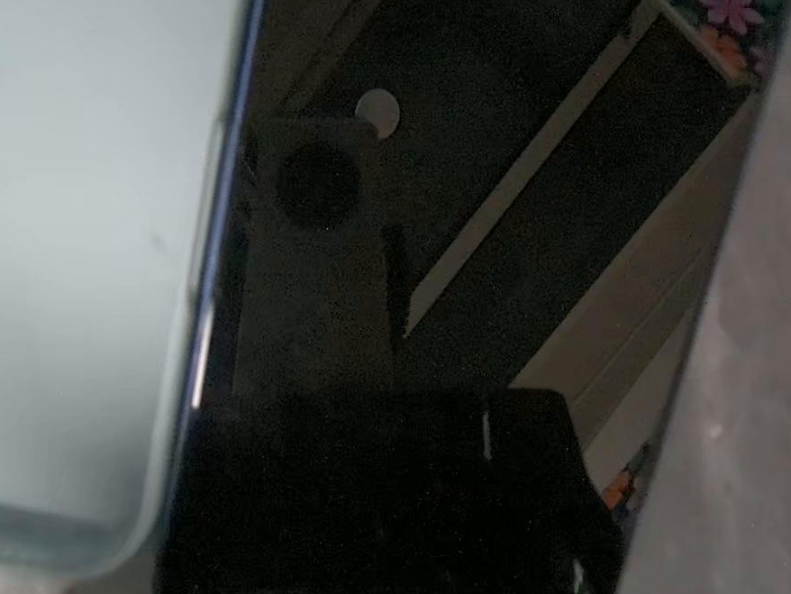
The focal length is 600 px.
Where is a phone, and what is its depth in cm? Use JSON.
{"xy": [486, 150], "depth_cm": 8.9}
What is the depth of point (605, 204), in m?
0.092
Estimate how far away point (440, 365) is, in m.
0.093
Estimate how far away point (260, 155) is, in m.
0.086
